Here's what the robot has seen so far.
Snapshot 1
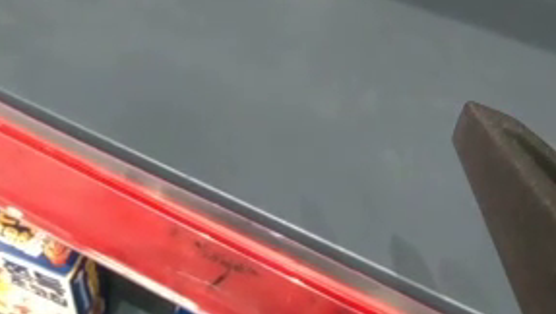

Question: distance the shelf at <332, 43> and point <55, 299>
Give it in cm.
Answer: 33.2

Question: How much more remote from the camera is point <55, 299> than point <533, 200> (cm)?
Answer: 40.0

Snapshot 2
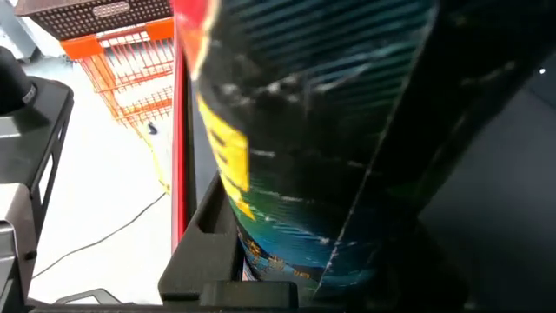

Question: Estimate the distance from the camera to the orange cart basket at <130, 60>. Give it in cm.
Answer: 71.1

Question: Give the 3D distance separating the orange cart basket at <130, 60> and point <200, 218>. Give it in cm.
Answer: 75.5

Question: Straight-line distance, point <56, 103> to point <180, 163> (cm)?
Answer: 26.9

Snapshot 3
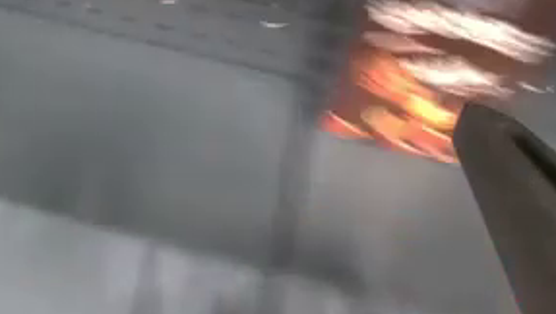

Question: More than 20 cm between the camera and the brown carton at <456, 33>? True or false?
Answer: true

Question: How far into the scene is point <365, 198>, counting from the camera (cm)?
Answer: 46.1

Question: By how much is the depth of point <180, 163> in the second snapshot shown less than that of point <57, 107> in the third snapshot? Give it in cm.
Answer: 21.1

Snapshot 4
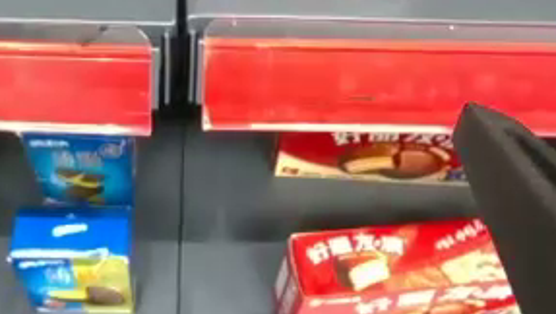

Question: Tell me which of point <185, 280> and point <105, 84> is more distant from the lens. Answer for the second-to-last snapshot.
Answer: point <105, 84>

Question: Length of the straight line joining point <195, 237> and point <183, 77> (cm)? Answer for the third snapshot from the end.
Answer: 25.3

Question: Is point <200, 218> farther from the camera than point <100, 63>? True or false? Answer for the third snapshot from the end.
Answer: false

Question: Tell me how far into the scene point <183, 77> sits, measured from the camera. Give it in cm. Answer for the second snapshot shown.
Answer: 30.1

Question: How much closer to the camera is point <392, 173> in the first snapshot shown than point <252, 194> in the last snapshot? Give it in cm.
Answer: 40.9

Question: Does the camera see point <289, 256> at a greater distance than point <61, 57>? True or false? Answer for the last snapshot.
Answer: true

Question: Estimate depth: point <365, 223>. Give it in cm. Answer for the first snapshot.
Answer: 25.9

